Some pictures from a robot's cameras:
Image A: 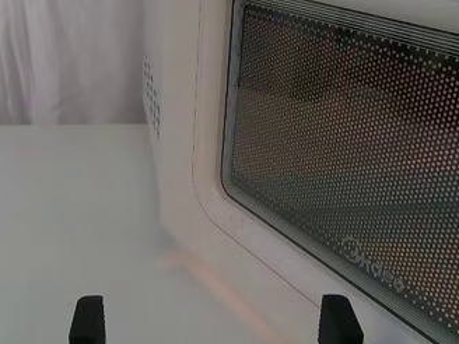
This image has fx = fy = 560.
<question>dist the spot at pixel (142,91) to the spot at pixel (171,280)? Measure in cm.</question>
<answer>Straight line: 34.6 cm.</answer>
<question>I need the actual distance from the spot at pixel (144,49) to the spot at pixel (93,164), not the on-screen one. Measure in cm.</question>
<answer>Straight line: 18.2 cm.</answer>
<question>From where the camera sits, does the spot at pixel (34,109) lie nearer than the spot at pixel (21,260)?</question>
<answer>no</answer>
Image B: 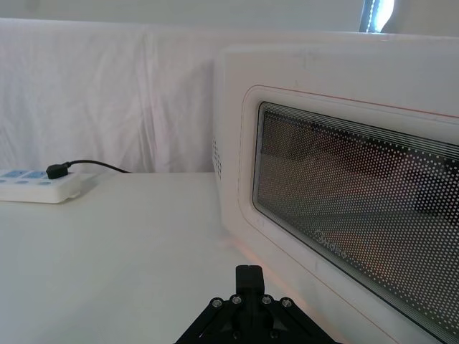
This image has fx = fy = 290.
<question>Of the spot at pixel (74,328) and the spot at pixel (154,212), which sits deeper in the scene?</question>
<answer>The spot at pixel (154,212), I'd say.</answer>
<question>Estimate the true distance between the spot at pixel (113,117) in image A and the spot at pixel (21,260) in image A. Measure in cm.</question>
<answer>About 32.4 cm, straight-line.</answer>
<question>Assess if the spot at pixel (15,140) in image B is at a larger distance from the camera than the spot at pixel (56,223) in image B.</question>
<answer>yes</answer>
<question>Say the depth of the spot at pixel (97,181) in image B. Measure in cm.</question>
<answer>Maybe 56.8 cm.</answer>
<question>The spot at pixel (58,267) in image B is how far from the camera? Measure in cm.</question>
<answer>Close to 33.4 cm.</answer>
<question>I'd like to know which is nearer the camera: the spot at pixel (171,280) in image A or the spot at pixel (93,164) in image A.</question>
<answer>The spot at pixel (171,280) in image A is closer to the camera.</answer>
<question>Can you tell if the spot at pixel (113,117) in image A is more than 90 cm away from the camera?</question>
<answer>no</answer>
